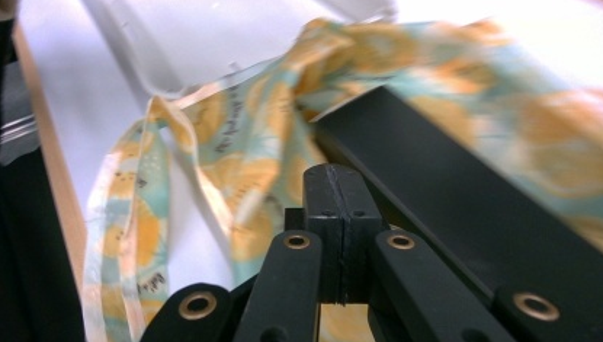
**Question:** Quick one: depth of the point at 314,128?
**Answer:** 15.4 centimetres

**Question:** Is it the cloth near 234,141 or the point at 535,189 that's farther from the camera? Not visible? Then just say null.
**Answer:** the cloth near 234,141

